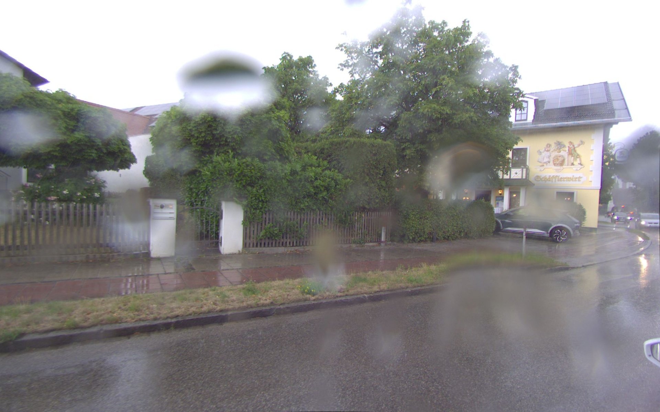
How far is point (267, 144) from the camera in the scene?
8.61 meters

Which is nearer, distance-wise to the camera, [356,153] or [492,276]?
[492,276]

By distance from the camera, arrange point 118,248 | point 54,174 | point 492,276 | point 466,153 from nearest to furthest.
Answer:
point 118,248 < point 492,276 < point 54,174 < point 466,153

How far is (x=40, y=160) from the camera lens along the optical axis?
9.32 metres

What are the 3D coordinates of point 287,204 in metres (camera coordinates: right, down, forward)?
(-1.24, -0.12, 9.27)

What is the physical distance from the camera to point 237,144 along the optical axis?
27.6 feet

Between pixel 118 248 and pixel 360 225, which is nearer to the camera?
pixel 118 248

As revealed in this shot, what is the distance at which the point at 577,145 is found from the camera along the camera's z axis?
869 inches

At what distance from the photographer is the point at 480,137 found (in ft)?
46.7

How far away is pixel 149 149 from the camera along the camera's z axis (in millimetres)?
9425

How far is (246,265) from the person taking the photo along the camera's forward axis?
338 inches

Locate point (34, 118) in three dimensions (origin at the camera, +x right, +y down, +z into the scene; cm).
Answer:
(-779, -226, 884)

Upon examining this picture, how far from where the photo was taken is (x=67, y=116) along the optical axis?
370 inches

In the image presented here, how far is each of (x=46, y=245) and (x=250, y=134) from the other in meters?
4.68

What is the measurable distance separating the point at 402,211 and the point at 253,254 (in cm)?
577

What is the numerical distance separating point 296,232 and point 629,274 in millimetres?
8394

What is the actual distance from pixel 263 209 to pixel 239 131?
1985 millimetres

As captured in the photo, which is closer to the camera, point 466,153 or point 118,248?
point 118,248

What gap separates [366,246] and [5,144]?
34.7ft

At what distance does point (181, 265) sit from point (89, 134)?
5.46m

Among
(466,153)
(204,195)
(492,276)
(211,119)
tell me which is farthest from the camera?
(466,153)

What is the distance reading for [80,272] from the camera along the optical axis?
6.69m

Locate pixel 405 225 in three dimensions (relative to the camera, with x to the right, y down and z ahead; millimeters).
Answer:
(2626, 600, 12153)
